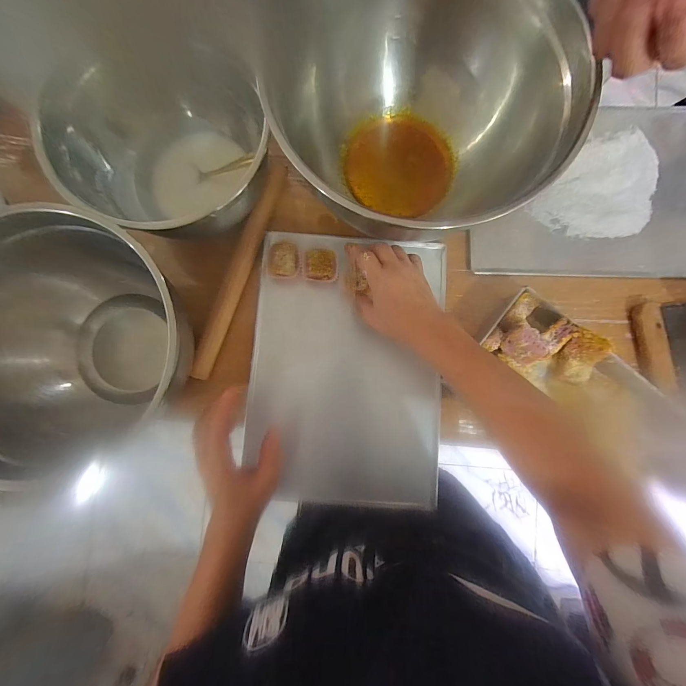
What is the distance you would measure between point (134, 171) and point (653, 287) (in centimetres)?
73.1

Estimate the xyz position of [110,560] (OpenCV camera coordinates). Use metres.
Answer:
(-0.975, 0.915, 1.323)

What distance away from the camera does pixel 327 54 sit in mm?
322

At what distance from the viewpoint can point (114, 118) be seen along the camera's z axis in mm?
389

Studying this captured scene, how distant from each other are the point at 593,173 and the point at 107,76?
653mm

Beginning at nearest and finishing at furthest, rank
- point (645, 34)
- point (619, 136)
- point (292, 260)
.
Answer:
point (645, 34) < point (292, 260) < point (619, 136)

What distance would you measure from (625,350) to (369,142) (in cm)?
47.0

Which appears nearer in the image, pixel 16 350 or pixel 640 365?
pixel 16 350

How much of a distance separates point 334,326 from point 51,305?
34.5 cm

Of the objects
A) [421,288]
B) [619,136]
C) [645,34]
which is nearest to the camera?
[645,34]

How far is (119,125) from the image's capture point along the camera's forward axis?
394 millimetres

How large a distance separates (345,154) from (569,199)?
0.329 meters

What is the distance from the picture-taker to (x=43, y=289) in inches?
14.18

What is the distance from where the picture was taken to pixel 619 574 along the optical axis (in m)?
0.186

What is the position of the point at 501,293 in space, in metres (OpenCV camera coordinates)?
(0.221, -0.070, 0.439)

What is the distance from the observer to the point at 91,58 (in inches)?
14.37

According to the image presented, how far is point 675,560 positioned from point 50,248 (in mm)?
583

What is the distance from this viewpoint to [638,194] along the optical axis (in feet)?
1.497

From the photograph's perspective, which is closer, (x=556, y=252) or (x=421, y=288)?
(x=421, y=288)

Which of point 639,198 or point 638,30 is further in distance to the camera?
point 639,198

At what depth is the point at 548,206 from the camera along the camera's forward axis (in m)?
0.453

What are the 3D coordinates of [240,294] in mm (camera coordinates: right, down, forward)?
(-139, -66, 428)

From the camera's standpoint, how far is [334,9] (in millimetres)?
302
